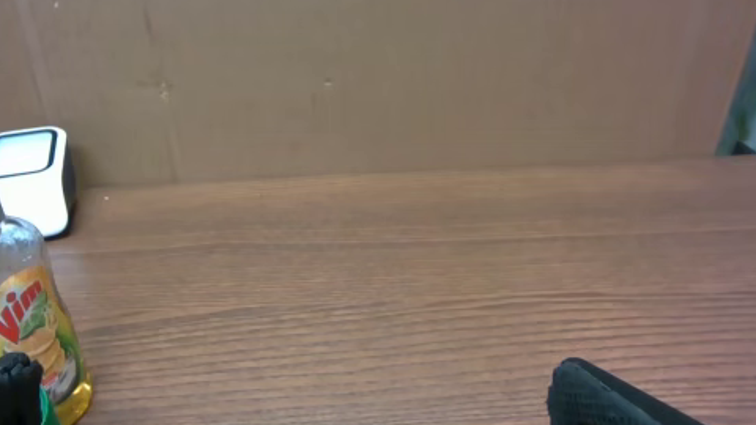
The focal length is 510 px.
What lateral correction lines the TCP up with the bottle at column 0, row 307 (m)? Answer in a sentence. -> For the fingers to line up with the bottle at column 0, row 307, the hand should shift 0.159 m left.
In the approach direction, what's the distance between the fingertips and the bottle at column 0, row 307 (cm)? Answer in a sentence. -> Ignoring sideways offset, the bottle at column 0, row 307 is ahead of the fingertips along the approach axis by 14.2 cm.
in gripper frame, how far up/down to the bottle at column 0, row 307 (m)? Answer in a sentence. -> The up/down move of the end effector in its own frame that lines it up with the bottle at column 0, row 307 is 0.091 m down.
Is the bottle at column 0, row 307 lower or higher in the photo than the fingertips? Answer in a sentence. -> In the photo, the bottle at column 0, row 307 appears higher than the fingertips.
